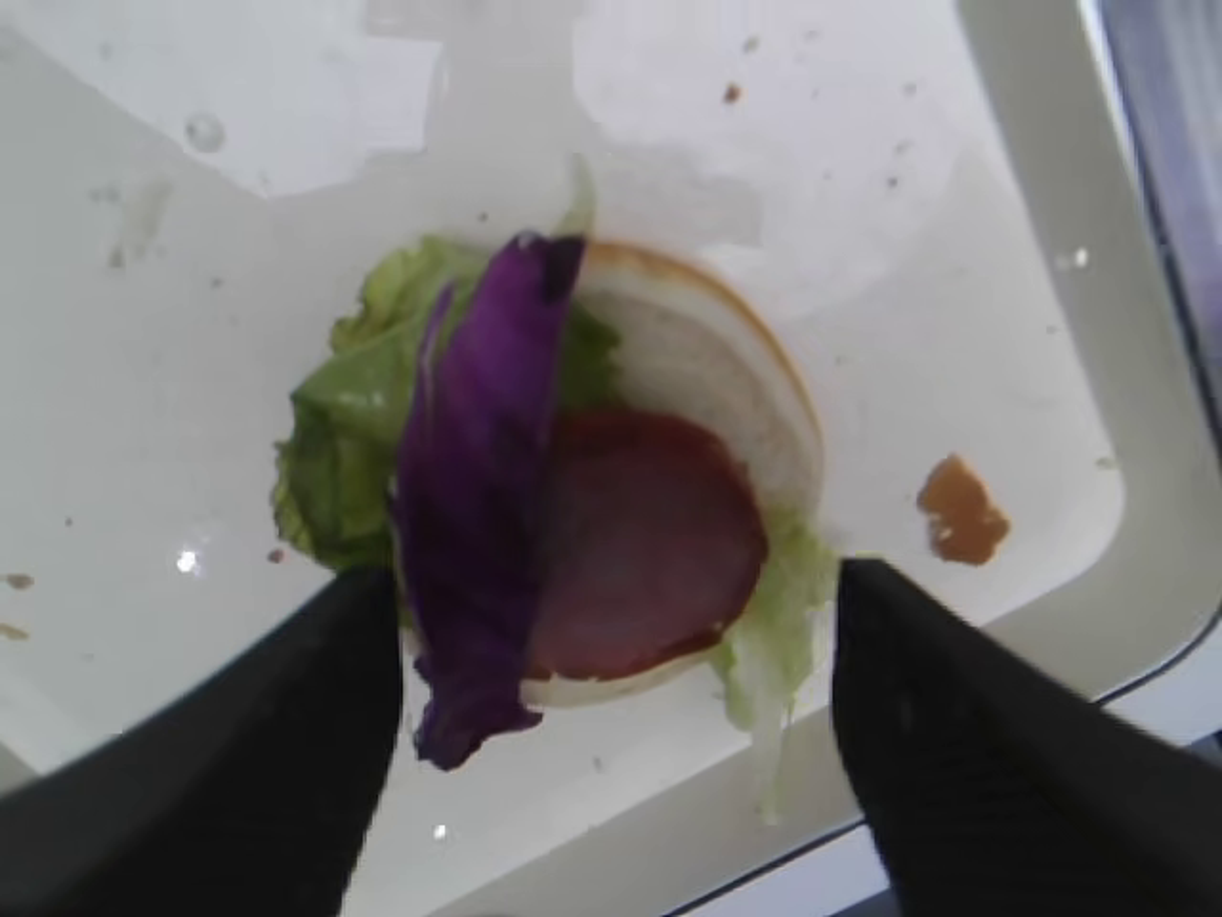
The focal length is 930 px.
Could a parallel gripper set to 8 cm close around the pink patty?
1: Yes
2: No
1
how far apart the pink patty located at x=640, y=547 and the purple cabbage located at x=480, y=488
1: 13 cm
2: 5 cm
3: 8 cm
4: 3 cm
4
